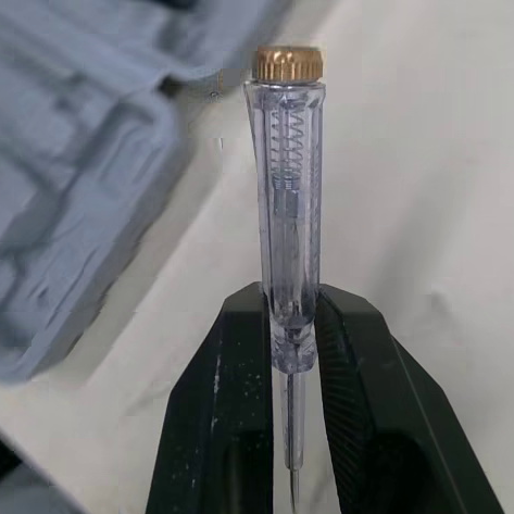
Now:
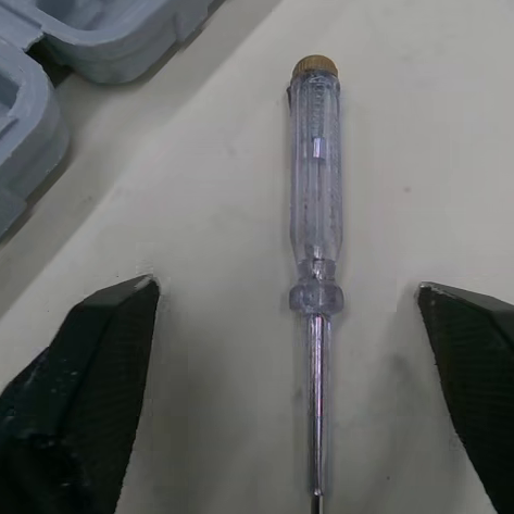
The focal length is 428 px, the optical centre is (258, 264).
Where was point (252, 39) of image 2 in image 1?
[320, 40]
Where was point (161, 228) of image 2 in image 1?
[255, 207]
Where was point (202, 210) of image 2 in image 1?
hidden
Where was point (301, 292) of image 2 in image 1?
moved
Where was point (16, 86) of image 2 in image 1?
[152, 118]
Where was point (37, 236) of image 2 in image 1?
[176, 215]
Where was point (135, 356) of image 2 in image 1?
on the gripper
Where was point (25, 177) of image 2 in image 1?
[166, 180]
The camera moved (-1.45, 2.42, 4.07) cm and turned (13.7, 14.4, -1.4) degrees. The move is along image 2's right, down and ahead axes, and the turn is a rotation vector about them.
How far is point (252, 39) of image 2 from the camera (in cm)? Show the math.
Same point in image 1: (320, 40)
Lens distortion: small
Without the rotation = (320, 40) rotated by (-13.7, -14.4, 1.4) degrees = (214, 159)
Shift in y = 159 - 39 = 120 px
Pixels from centre = 159 - 264 = -105 px
Depth = (focal length × move down - pixels from centre × move ahead) / shift = (428 × 2.42 - (-105) × 4.07) / 120 = (1035.76 - (-427.35)) / 120 = 1463.11 / 120 = 12.2 cm
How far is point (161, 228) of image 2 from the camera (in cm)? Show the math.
Same point in image 1: (255, 207)
Lens distortion: small
Without the rotation = (255, 207) rotated by (-13.7, -14.4, 1.4) degrees = (145, 309)
Shift in y = 309 - 228 = 81 px
Pixels from centre = 309 - 264 = 45 px
Depth = (focal length × move down - pixels from centre × move ahead) / shift = (428 × 2.42 - 45 × 4.07) / 81 = (1035.76 - 183.15) / 81 = 852.61 / 81 = 10.5 cm
